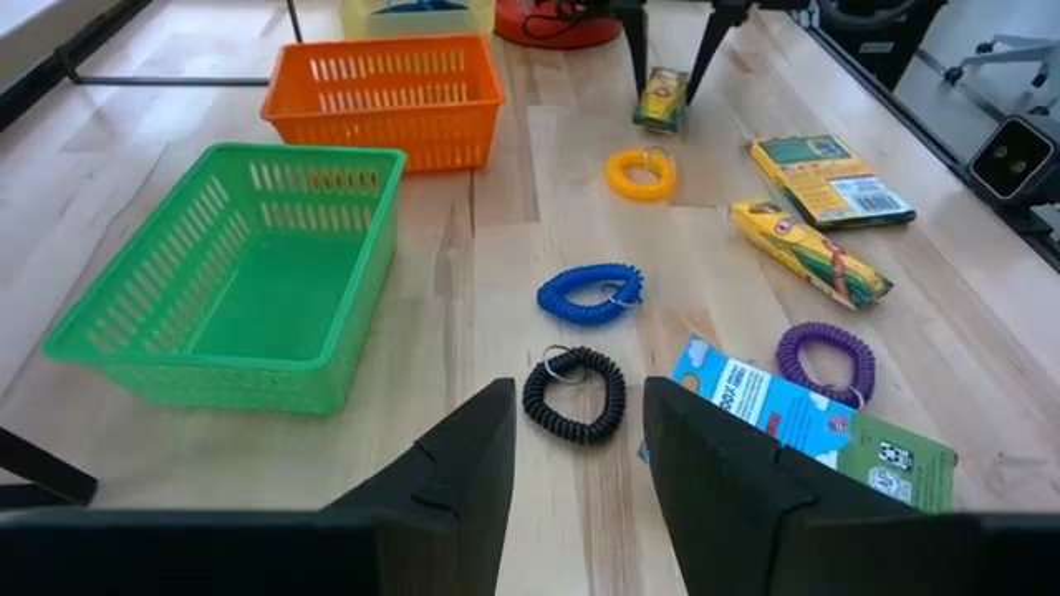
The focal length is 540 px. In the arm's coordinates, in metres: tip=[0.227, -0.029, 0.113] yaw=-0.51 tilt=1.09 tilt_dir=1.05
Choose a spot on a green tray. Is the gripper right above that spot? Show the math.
Green tray: at (232, 283)
Going straight down, the gripper lands at: (553, 582)
Error right in the image ≈ -0.179 m
Error up in the image ≈ 0.151 m
Image right, in the arm's axes = (cos(yaw), sin(yaw)) = (cos(-0.51), sin(-0.51)) = (0.873, -0.488)
Image up, in the arm's axes = (-sin(yaw), cos(yaw)) = (0.488, 0.873)
Move = error right × image right + error up × image up = -0.179 × (0.873, -0.488) + 0.151 × (0.488, 0.873) = (-0.083, 0.219) m
Goal = tip + move = (0.227, -0.029) + (-0.083, 0.219) = (0.144, 0.190) m
Distance to move = √((-0.083)² + 0.219²) = 0.234 m
Lined up (within 0.02 m)? 0.234 ≥ 0.02, so no
